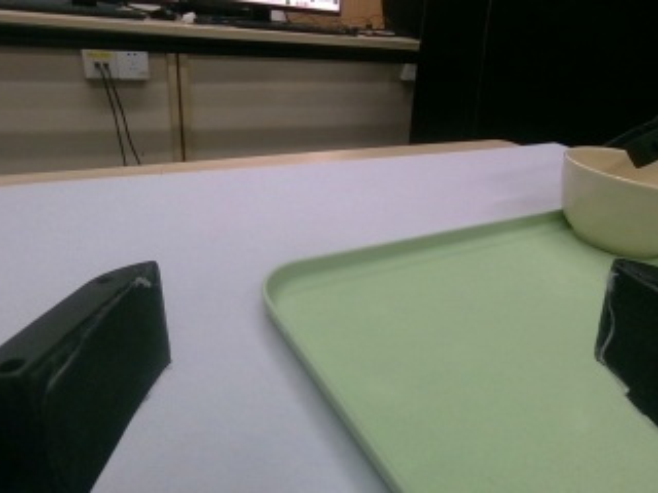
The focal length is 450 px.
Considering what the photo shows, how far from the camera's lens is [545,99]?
3.594 feet

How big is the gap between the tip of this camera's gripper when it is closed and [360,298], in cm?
16.3

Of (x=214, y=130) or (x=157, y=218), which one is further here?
(x=214, y=130)

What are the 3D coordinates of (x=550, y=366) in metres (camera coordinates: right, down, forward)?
(0.117, 0.064, 0.233)

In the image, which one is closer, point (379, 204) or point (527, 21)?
point (379, 204)

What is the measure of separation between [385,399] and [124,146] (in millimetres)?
1469

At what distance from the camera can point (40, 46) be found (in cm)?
109.2

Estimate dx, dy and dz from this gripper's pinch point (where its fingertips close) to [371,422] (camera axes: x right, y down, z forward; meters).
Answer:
(0.007, 0.070, 0.082)

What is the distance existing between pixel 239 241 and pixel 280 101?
1386mm

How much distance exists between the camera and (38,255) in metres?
0.296

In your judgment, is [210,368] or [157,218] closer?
[210,368]

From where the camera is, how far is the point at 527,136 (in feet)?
3.789

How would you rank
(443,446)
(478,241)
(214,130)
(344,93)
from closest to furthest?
(443,446) → (478,241) → (214,130) → (344,93)

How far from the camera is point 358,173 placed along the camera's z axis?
48.7 cm

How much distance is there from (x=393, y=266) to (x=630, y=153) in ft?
0.810

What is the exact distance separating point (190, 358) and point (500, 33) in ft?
4.033

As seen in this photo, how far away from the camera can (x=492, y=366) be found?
231 millimetres

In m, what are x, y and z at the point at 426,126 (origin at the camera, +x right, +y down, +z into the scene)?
(0.326, -0.400, 1.478)

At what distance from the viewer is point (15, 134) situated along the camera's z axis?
4.264ft

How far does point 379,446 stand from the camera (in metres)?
0.184

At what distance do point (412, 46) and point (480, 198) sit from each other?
1.267m

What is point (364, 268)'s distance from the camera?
30.5 centimetres

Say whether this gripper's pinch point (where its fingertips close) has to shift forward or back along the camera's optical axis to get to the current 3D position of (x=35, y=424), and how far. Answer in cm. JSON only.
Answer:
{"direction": "back", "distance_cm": 5.6}

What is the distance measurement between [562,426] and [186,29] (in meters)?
1.309

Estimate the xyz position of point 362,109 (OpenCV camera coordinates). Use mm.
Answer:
(137, -547, 1784)

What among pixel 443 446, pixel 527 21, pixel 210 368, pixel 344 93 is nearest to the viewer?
pixel 443 446

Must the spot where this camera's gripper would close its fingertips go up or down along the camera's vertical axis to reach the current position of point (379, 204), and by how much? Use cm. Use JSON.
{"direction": "up", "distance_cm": 4.7}
